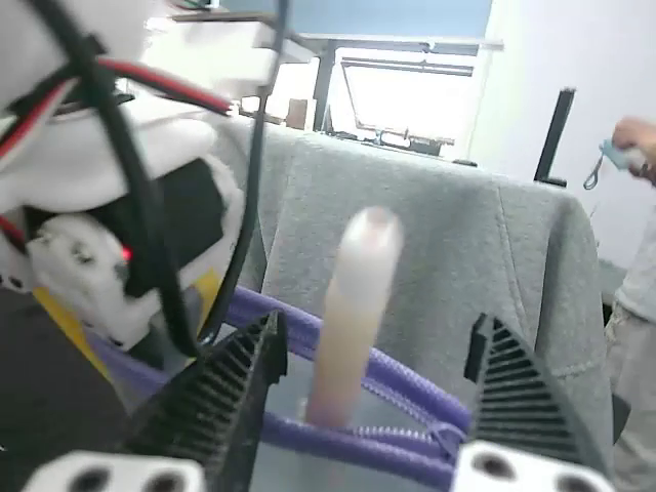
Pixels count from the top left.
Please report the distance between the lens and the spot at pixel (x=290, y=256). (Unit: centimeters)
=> approximately 47.1 cm
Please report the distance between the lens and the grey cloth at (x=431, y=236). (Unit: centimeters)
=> approximately 39.7 cm
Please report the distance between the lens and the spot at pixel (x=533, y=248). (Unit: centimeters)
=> approximately 35.9 cm
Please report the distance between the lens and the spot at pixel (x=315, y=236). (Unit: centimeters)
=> approximately 45.5 cm
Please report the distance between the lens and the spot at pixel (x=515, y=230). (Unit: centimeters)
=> approximately 36.3 cm
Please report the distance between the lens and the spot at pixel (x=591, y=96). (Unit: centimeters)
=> approximately 165.2 cm
